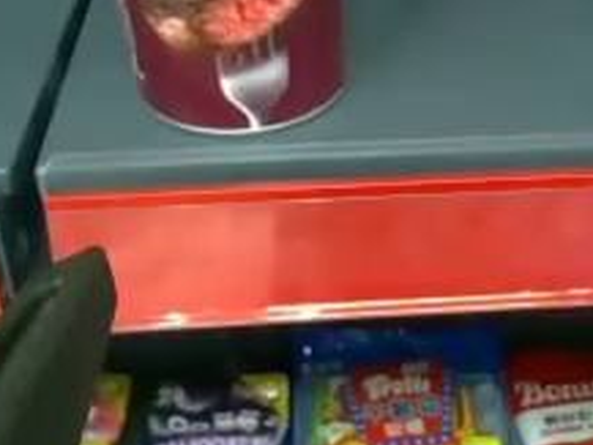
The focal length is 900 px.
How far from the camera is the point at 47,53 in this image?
1.034ft

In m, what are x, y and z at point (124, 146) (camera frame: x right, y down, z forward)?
(-0.048, -0.021, 0.268)

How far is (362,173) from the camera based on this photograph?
0.255 meters

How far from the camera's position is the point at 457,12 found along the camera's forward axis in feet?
1.041

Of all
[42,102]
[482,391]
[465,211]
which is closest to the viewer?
[465,211]

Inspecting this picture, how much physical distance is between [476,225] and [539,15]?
10.1 centimetres

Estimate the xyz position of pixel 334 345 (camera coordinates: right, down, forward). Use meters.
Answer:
(0.031, 0.095, 0.681)

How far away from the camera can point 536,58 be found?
290mm

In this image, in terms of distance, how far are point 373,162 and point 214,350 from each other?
480mm

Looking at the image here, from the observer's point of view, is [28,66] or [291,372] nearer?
[28,66]

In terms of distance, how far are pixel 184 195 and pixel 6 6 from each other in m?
0.133

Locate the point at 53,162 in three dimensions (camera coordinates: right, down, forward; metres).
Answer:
(-0.067, -0.016, 0.266)

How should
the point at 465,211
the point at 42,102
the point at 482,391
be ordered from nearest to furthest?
the point at 465,211, the point at 42,102, the point at 482,391

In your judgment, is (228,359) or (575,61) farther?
(228,359)

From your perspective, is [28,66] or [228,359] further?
[228,359]

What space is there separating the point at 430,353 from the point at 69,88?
437 mm

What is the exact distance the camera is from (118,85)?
295 millimetres

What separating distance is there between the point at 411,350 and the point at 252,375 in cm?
12.3

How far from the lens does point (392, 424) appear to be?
624 mm

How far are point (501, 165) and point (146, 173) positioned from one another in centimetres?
9.9

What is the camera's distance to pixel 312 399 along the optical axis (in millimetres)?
645

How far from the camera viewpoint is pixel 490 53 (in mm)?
294

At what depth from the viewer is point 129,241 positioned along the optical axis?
0.845 feet
